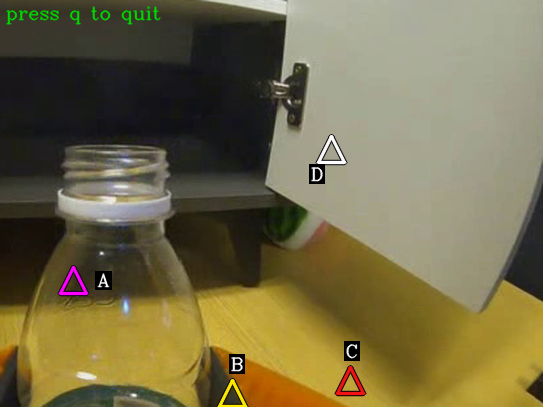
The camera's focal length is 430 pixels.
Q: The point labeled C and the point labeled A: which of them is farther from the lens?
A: The point labeled C.
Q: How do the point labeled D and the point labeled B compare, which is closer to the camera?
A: The point labeled B.
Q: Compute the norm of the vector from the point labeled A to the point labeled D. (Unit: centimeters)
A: About 26.6 cm.
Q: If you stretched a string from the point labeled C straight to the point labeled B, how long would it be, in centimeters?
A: About 26.8 cm.
